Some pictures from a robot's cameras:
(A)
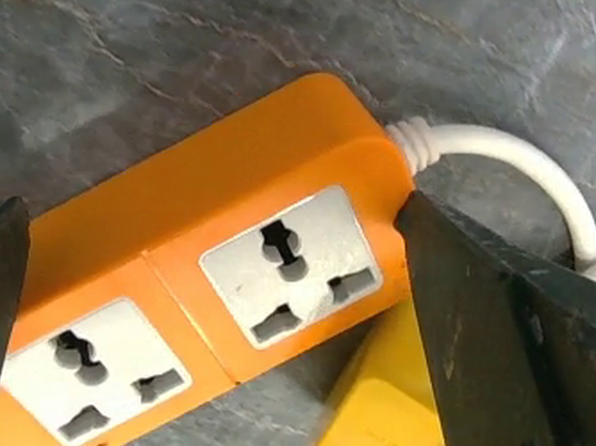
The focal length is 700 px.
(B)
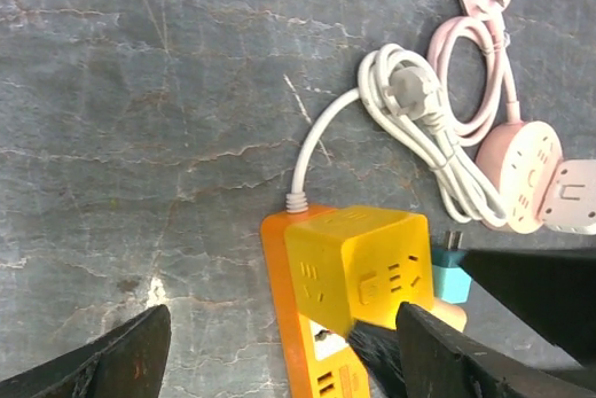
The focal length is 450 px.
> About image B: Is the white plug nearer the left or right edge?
right
